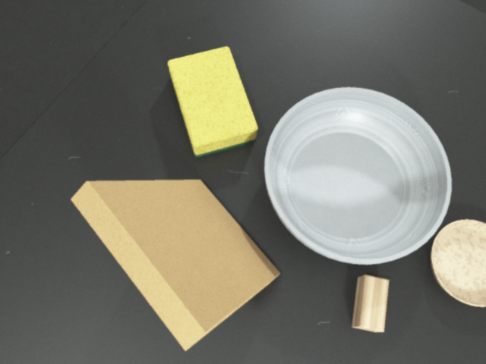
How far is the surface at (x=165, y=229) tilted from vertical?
About 29 deg.
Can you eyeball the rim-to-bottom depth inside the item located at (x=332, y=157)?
About 43 mm.
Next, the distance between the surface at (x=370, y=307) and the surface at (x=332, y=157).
About 162 mm.
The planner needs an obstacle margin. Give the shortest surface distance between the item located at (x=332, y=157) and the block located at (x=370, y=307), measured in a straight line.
About 12 mm.
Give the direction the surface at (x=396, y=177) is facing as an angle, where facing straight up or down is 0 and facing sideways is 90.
About 1 deg.
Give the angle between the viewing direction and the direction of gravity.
About 19 deg.
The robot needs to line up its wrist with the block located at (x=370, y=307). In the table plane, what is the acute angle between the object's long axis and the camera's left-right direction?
About 78 deg.
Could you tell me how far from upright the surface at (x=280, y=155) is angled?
About 42 deg.
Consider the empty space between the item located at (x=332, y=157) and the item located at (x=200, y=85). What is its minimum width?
About 20 mm.
